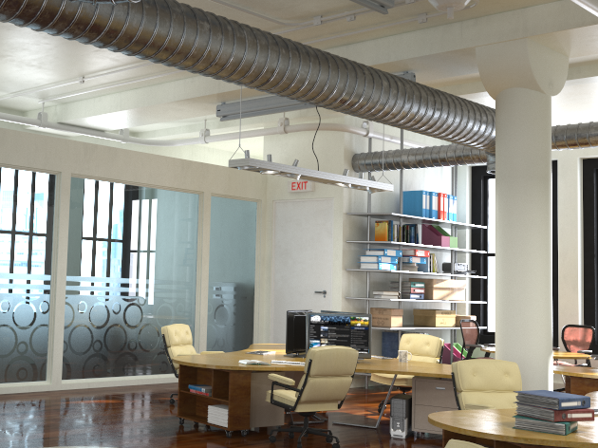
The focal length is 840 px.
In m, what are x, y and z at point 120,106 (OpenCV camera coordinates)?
(-2.68, -1.80, 12.66)

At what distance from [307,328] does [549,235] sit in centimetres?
267

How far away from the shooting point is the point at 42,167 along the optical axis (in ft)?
36.4

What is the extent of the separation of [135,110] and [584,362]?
28.1 ft

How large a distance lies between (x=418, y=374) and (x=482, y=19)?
374 cm

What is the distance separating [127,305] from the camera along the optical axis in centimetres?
1242

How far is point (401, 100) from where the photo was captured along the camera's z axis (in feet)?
29.7

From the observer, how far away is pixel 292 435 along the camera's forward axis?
9.11 metres

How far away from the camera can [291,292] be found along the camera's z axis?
47.9 ft

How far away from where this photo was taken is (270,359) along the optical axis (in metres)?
9.88

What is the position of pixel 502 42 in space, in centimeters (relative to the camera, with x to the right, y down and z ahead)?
(199, -185, 927)

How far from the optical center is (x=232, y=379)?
8.83 meters

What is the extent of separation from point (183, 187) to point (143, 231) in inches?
42.0

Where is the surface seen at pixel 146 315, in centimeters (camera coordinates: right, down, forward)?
(-228, 141, 1274)

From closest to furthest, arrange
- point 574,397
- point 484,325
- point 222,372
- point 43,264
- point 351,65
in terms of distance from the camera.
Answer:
point 574,397, point 351,65, point 222,372, point 43,264, point 484,325

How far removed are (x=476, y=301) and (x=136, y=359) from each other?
671 centimetres

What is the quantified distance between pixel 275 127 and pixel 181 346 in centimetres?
454

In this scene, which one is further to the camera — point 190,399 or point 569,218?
point 569,218

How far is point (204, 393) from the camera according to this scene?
29.8ft

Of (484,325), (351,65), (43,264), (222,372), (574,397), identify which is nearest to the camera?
(574,397)

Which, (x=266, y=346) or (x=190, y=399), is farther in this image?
(x=266, y=346)

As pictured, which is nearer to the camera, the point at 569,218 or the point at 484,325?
the point at 569,218

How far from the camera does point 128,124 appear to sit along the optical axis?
13.8m
